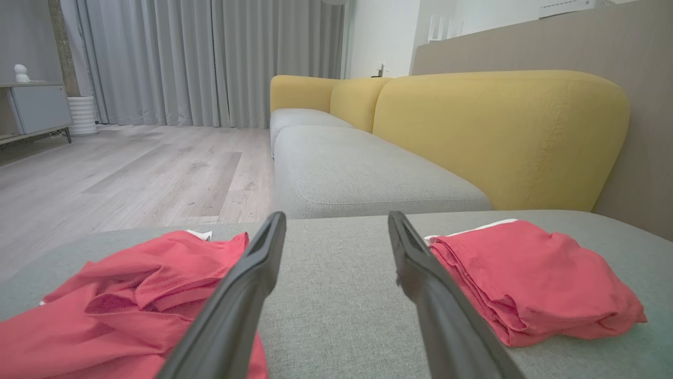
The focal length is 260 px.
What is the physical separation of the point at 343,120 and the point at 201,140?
1445 mm

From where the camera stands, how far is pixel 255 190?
4.828 ft

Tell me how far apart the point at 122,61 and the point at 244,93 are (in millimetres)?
1350

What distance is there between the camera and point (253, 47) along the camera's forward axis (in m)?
3.070

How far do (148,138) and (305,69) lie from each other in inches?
78.83

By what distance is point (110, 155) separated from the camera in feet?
6.120

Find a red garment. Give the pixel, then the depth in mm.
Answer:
(531, 281), 238 mm

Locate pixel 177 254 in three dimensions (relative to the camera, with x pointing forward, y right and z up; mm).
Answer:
(234, -147, -49)

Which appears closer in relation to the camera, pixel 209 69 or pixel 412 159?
pixel 412 159

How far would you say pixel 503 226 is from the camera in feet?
1.064

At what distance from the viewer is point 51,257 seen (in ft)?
0.964

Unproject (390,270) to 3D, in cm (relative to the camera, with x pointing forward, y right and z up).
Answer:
(29.5, 6.1, -7.9)

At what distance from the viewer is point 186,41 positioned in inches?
112.94

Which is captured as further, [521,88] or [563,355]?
[521,88]

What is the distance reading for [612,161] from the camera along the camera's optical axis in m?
0.672

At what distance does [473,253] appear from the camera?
272 mm

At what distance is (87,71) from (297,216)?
3.714 metres

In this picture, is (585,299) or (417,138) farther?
(417,138)
